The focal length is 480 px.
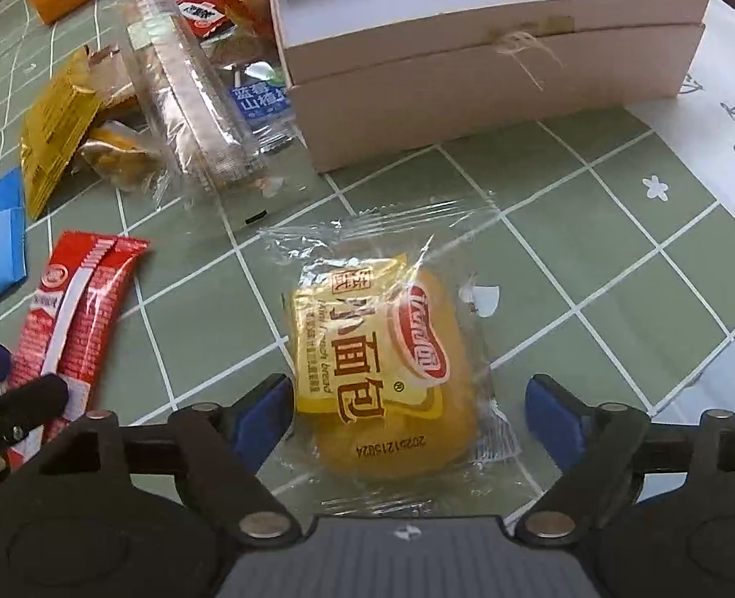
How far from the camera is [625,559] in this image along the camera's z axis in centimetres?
4.7

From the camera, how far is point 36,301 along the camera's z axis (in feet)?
0.65

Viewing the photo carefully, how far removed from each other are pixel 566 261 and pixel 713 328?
2.73 inches

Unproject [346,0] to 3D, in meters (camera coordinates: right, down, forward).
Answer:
(-0.017, -0.196, 0.276)

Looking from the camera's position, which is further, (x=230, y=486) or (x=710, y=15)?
(x=710, y=15)

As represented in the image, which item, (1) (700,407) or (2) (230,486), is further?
(1) (700,407)

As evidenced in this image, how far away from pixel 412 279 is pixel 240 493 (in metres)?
0.08

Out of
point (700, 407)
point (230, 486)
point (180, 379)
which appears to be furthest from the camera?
point (180, 379)

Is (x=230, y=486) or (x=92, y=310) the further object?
(x=92, y=310)

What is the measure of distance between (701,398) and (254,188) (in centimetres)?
21.1

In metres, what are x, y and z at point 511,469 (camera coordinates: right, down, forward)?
(0.048, 0.059, 0.152)

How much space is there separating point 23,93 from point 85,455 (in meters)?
0.40

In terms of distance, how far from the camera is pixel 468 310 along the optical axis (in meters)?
0.18

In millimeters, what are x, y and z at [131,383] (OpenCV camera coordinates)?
(-100, 36, 185)

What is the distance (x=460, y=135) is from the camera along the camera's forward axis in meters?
0.21

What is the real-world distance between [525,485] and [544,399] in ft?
0.19

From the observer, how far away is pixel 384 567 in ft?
0.17

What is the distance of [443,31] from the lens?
0.16m

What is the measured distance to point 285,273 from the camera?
0.20 meters

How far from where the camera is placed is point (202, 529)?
57 mm

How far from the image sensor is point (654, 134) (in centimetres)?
20.0

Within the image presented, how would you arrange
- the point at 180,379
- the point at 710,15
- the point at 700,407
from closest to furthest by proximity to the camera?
1. the point at 700,407
2. the point at 180,379
3. the point at 710,15

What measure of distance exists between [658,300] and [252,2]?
0.865 ft
